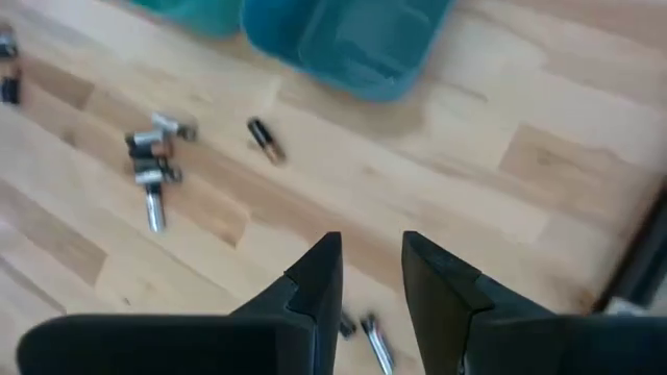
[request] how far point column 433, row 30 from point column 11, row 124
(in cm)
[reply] 53 cm
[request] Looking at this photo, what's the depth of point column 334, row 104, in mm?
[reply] 317 mm
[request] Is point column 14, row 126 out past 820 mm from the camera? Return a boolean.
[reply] false
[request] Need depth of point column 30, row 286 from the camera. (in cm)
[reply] 42 cm
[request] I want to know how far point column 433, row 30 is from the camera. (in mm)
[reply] 291 mm
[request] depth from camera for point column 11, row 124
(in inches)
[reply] 17 in
